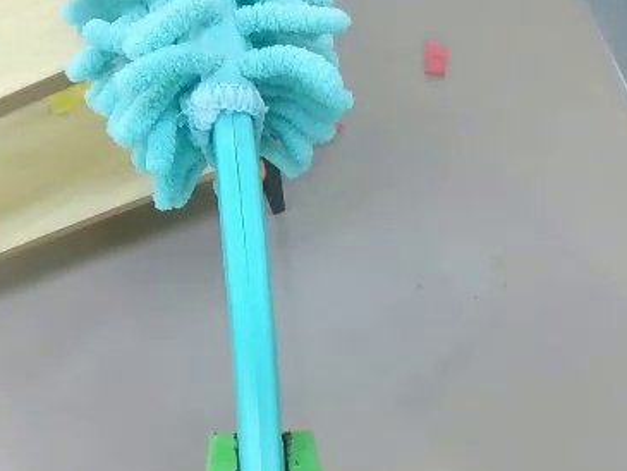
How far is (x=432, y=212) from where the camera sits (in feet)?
1.870

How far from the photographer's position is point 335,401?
53.6cm

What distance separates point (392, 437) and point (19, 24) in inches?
17.74

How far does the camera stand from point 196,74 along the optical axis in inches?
5.65

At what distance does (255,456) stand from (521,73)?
57.0cm

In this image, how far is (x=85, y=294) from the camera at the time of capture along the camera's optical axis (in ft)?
1.784

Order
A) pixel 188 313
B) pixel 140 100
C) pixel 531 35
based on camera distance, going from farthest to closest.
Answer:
pixel 531 35 > pixel 188 313 > pixel 140 100

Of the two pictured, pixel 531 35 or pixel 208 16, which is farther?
pixel 531 35

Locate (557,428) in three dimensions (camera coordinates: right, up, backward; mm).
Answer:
(236, -176, -539)

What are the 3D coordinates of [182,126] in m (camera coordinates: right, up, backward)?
(-0.031, 0.027, -0.148)

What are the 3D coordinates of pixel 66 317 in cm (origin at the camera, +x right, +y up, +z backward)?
(-22.8, -7.4, -53.9)

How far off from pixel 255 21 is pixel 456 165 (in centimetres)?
45.7

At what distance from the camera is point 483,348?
1.805 ft

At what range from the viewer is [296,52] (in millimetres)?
147

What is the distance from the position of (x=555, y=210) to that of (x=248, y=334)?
1.685ft

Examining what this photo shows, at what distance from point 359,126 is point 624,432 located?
395 mm

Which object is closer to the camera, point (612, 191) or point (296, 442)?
point (296, 442)

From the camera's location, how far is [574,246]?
57.0cm

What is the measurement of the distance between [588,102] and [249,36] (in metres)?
0.549

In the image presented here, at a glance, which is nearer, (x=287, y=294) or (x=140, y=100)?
(x=140, y=100)

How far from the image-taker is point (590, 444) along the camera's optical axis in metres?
0.538

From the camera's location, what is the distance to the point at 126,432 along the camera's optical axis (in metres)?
0.523

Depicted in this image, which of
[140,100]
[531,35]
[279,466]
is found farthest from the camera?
[531,35]
